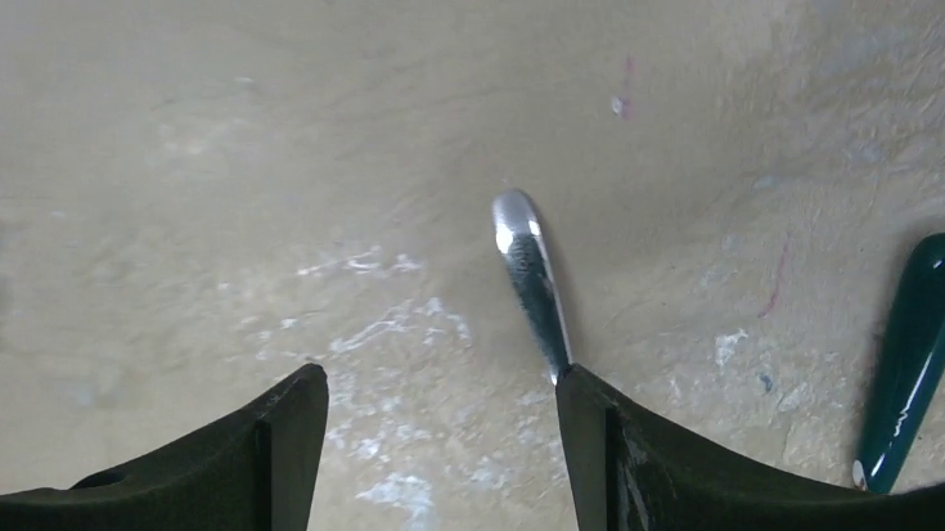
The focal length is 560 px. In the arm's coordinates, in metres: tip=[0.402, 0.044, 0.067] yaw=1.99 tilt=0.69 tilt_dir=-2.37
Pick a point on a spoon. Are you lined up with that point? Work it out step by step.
Spoon: pixel (518, 232)
Going straight down, the gripper lands at: (484, 325)
Error right in the image ~ 0.012 m
Error up in the image ~ 0.033 m
Image right, in the arm's axes = (cos(yaw), sin(yaw)) = (cos(1.99), sin(1.99)) = (-0.407, 0.913)
Image up, in the arm's axes = (-sin(yaw), cos(yaw)) = (-0.913, -0.407)
Move = error right * image right + error up * image up = 0.012 * (-0.407, 0.913) + 0.033 * (-0.913, -0.407) = (-0.035, -0.002) m
New position = tip + move = (0.402, 0.044) + (-0.035, -0.002) = (0.367, 0.042) m
Length of the move = sqrt((-0.035)**2 + (-0.002)**2) = 0.035 m
Lined up (within 0.02 m)? 0.035 >= 0.02, so no
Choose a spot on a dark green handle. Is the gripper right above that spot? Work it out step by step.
Dark green handle: pixel (939, 282)
Going straight down, the gripper lands at: (484, 325)
Error right in the image ~ 0.133 m
Error up in the image ~ 0.022 m
Image right, in the arm's axes = (cos(yaw), sin(yaw)) = (cos(1.99), sin(1.99)) = (-0.407, 0.913)
Image up, in the arm's axes = (-sin(yaw), cos(yaw)) = (-0.913, -0.407)
Move = error right * image right + error up * image up = 0.133 * (-0.407, 0.913) + 0.022 * (-0.913, -0.407) = (-0.074, 0.112) m
New position = tip + move = (0.402, 0.044) + (-0.074, 0.112) = (0.328, 0.156) m
Length of the move = sqrt((-0.074)**2 + 0.112**2) = 0.134 m
Lined up (within 0.02 m)? 0.134 >= 0.02, so no
